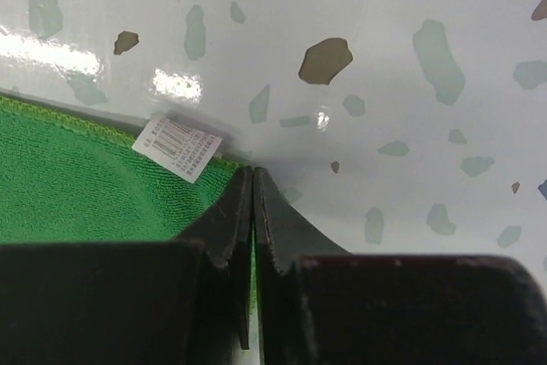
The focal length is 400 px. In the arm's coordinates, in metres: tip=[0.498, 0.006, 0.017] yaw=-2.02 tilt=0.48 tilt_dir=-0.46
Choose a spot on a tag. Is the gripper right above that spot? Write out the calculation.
Tag: pixel (182, 149)
Where the gripper would land: (252, 173)
Offset right in the image ≈ -0.024 m
Offset up in the image ≈ 0.015 m
Image right, in the arm's axes = (cos(yaw), sin(yaw)) = (cos(-2.02), sin(-2.02)) = (-0.434, -0.901)
Image up, in the arm's axes = (-sin(yaw), cos(yaw)) = (0.901, -0.434)
Move = offset right * image right + offset up * image up = -0.024 * (-0.434, -0.901) + 0.015 * (0.901, -0.434) = (0.024, 0.015) m
Target = tip + move = (0.498, 0.006) + (0.024, 0.015) = (0.522, 0.021) m
Distance to move = sqrt(0.024^2 + 0.015^2) = 0.028 m
Lined up (within 0.02 m)? 0.028 >= 0.02, so no
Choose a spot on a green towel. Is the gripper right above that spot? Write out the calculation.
Green towel: pixel (21, 173)
Where the gripper would land: (252, 173)
Offset right in the image ≈ -0.089 m
Offset up in the image ≈ 0.000 m
Image right, in the arm's axes = (cos(yaw), sin(yaw)) = (cos(-2.02), sin(-2.02)) = (-0.434, -0.901)
Image up, in the arm's axes = (-sin(yaw), cos(yaw)) = (0.901, -0.434)
Move = offset right * image right + offset up * image up = -0.089 * (-0.434, -0.901) + 0.000 * (0.901, -0.434) = (0.039, 0.080) m
Target = tip + move = (0.498, 0.006) + (0.039, 0.080) = (0.537, 0.086) m
Distance to move = sqrt(0.039^2 + 0.080^2) = 0.089 m
Lined up (within 0.02 m)? 0.089 >= 0.02, so no
